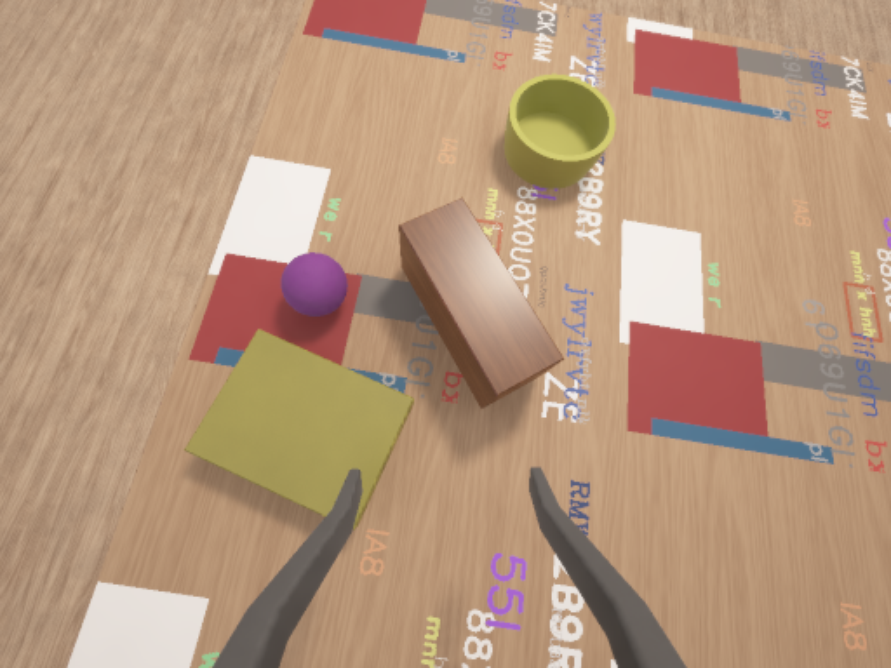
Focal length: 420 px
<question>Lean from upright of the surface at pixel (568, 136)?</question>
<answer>90 deg</answer>
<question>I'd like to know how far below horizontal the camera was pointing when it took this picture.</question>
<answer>72 deg</answer>
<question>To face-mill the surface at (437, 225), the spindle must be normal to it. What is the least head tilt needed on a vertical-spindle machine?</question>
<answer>0 deg</answer>
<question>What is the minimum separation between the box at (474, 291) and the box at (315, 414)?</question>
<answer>3.6 centimeters</answer>
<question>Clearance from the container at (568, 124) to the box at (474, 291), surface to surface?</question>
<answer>7.5 centimeters</answer>
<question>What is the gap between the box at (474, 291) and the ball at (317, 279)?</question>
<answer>3.8 centimeters</answer>
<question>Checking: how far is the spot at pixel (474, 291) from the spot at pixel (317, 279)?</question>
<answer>9.2 centimeters</answer>
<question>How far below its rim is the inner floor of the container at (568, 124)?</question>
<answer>2.8 centimeters</answer>
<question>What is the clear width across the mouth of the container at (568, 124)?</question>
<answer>6.8 centimeters</answer>
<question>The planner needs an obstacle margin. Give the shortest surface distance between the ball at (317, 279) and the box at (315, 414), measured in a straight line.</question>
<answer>2.0 centimeters</answer>
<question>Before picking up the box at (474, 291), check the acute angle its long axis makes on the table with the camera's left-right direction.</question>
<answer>61 deg</answer>
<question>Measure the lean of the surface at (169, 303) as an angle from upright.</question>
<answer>90 deg</answer>
